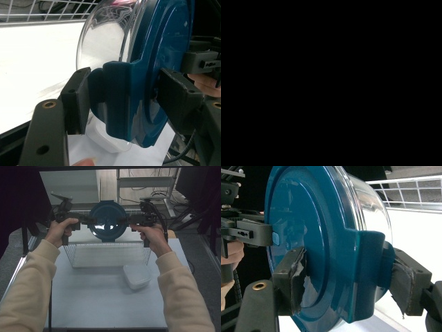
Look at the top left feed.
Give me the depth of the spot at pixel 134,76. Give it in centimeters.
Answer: 9.0
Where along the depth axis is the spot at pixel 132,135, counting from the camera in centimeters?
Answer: 10.4
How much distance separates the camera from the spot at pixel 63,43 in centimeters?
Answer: 47.4
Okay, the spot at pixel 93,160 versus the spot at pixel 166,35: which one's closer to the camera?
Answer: spot at pixel 166,35
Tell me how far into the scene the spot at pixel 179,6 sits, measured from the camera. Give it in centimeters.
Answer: 11.9
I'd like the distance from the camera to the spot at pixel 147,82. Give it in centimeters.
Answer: 10.1
